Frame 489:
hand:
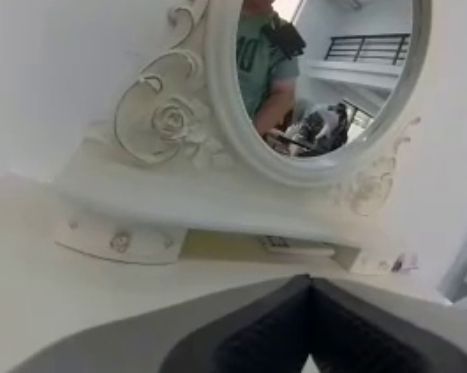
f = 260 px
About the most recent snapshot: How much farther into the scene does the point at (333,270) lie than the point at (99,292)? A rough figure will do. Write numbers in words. Twenty-four centimetres
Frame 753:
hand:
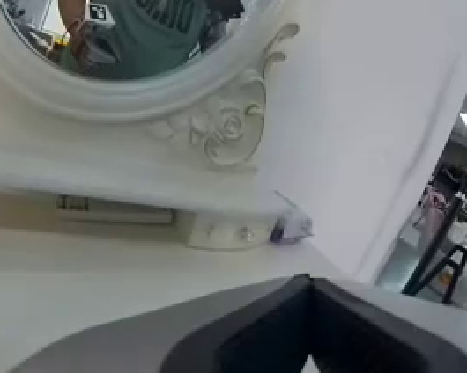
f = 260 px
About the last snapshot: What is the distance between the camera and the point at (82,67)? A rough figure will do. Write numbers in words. Thirty-seven centimetres
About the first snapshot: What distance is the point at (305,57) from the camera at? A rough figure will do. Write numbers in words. Forty-seven centimetres
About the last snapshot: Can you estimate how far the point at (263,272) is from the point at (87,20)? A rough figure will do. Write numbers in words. Forty-eight centimetres
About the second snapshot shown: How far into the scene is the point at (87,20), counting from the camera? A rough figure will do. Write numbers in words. Thirty-four centimetres
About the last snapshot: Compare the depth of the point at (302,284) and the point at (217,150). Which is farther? The point at (217,150)
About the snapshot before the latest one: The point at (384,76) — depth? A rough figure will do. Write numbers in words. Fifty-four centimetres
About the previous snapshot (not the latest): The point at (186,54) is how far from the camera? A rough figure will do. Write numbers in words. Thirty-nine centimetres
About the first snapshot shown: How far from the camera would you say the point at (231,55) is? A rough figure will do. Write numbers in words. Forty centimetres
